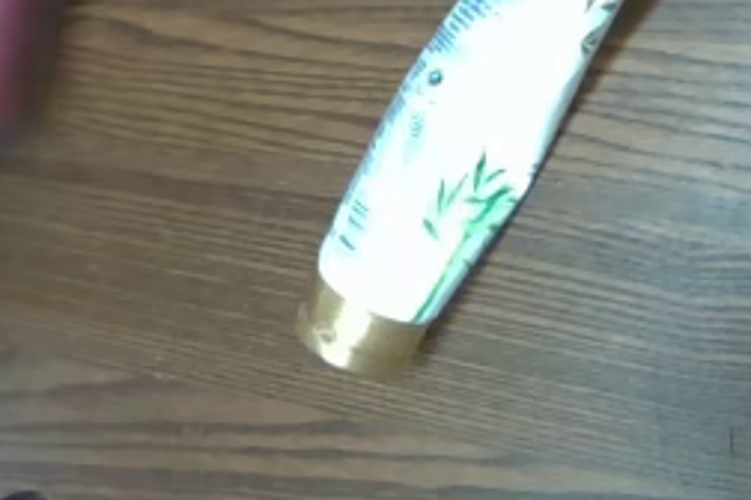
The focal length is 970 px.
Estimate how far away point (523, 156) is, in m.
0.348
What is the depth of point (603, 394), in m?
0.364
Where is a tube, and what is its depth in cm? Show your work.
Pixel: (469, 123)
Edges: (414, 66), (550, 139)
Size in pixels = √((550 - 414)² + (139 - 66)²) = 154 px
True size ≈ 5.5 cm
Depth = focal length · true size / size in pixels = 970 · 5.5 / 154 = 34.6 cm
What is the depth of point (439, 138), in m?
0.337
